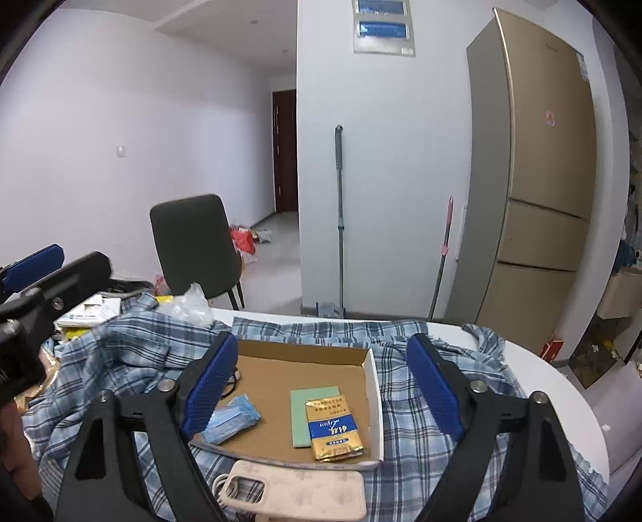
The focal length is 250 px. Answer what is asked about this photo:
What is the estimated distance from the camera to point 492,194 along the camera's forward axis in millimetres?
816

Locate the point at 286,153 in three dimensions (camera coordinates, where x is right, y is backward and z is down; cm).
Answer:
(-55.4, -374.6, -188.6)

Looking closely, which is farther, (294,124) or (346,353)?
(294,124)

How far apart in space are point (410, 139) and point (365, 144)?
0.242m

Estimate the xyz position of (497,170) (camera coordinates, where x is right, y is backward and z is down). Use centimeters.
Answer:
(71.6, -74.5, -39.2)

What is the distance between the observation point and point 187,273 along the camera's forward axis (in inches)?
40.83

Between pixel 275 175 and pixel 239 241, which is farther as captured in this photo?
pixel 275 175

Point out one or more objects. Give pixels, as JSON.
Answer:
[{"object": "beige phone case", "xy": [297, 494]}, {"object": "white table", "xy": [570, 386]}]

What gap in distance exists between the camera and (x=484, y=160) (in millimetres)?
864

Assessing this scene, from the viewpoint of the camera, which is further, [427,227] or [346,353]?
[427,227]

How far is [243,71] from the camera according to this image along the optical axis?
2.393m

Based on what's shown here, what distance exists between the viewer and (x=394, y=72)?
0.937m

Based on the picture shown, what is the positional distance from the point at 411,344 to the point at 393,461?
0.764ft

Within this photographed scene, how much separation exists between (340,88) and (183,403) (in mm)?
1398

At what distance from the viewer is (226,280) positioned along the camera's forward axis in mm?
1197

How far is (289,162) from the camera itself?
3.799 m

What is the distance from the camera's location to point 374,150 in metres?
1.156

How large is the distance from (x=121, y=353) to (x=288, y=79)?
14.229ft
